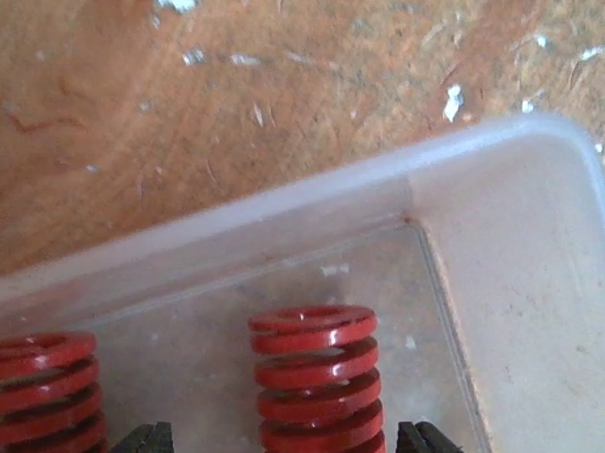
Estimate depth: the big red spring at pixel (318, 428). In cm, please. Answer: 10.9
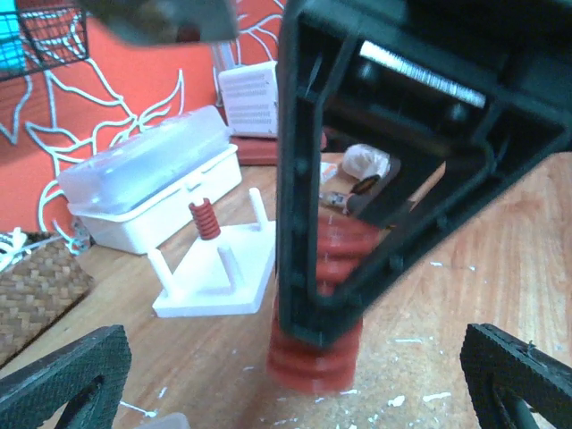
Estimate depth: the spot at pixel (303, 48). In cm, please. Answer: 6.6
